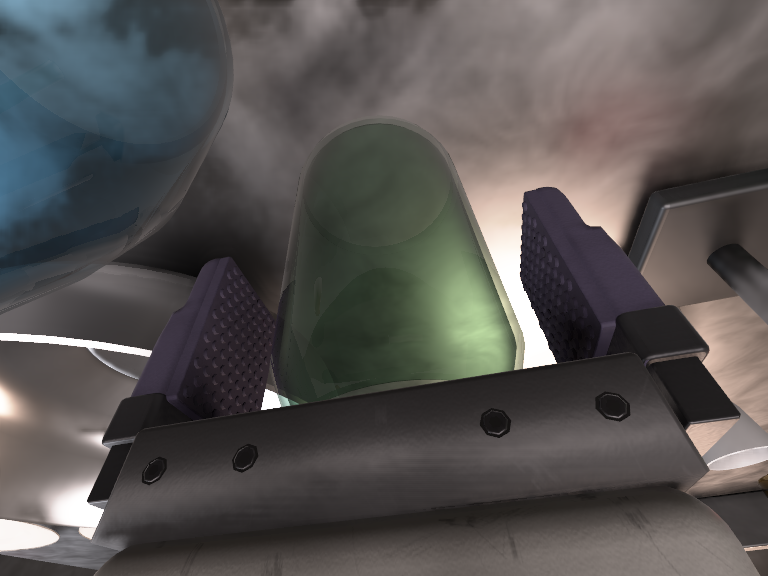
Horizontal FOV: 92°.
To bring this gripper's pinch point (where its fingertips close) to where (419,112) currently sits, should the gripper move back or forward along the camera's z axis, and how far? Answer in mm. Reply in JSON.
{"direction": "forward", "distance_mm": 36}

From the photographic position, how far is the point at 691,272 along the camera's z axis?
23.6 centimetres

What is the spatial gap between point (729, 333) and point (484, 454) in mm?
385

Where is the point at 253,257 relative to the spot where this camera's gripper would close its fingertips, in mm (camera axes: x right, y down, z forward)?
(-77, -11, 90)

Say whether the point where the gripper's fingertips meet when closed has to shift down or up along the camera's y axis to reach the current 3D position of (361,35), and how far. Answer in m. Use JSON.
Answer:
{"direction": "up", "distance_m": 0.090}

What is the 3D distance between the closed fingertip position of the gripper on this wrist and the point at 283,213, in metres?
0.093

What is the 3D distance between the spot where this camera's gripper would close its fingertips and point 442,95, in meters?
0.087

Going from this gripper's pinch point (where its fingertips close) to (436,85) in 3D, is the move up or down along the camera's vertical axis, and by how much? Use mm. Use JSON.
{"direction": "up", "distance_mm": 79}

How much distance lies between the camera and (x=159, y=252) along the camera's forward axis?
21.3 centimetres

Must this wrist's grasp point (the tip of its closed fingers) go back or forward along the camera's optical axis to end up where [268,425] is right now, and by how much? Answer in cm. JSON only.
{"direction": "back", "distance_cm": 6.2}

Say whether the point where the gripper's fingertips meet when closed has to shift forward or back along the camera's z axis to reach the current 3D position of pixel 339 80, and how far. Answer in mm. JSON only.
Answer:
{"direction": "forward", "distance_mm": 24}

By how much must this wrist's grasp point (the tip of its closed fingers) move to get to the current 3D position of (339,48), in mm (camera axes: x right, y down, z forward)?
(-17, -87, 16)

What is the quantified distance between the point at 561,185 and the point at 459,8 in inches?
4.04

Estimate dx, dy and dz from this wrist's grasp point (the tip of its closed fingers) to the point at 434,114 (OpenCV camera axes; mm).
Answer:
(23, -71, 37)

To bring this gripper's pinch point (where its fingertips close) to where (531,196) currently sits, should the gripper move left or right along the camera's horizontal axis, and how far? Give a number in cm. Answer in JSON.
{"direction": "right", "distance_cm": 4.3}

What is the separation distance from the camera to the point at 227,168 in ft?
0.589

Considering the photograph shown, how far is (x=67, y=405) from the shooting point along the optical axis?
277 millimetres

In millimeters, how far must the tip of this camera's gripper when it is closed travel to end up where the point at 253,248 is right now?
114

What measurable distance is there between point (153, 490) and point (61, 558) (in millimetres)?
1039

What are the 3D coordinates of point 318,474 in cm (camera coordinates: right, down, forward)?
(-1.1, 3.0, 6.0)
